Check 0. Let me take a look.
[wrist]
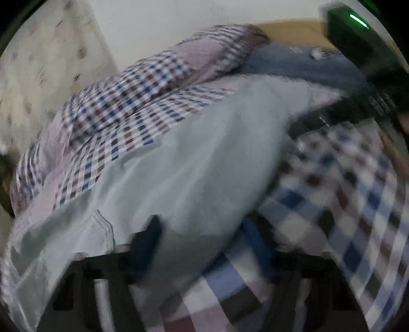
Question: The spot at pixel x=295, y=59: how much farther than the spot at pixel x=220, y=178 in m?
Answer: 0.323 m.

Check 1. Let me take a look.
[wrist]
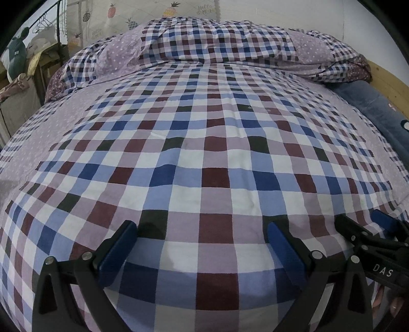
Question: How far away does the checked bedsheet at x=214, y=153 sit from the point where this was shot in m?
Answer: 0.159 m.

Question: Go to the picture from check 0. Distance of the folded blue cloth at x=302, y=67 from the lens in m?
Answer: 0.462 m.

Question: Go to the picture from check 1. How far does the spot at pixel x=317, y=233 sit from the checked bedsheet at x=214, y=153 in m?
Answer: 0.125 m.

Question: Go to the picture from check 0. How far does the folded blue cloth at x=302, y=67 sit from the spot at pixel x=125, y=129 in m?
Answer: 0.778 m.

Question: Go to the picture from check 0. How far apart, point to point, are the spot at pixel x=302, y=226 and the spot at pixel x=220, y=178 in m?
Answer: 0.095 m.

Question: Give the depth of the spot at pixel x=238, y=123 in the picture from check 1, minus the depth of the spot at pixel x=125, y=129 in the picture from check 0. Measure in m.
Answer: -0.268 m.

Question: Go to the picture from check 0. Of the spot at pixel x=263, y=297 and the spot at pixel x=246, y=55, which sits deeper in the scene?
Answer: The spot at pixel x=246, y=55.

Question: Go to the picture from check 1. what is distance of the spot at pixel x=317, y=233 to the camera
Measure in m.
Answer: 0.100 m.

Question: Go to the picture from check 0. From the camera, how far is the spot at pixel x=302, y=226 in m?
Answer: 0.119 m.

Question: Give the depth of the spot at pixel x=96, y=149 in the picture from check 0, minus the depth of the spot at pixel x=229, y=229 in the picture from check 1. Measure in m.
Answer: 0.332 m.

